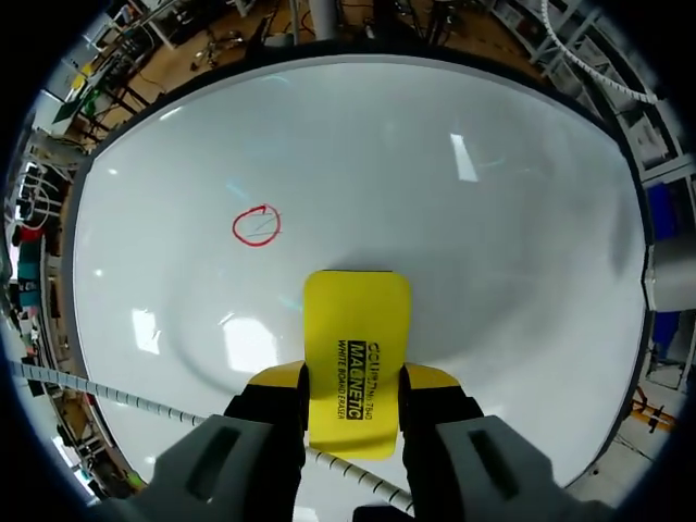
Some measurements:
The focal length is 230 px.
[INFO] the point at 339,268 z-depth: 0.130 m
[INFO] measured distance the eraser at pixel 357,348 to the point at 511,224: 0.128 m
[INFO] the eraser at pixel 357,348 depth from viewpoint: 0.093 m
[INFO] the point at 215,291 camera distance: 0.132 m
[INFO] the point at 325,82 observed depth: 0.136 m
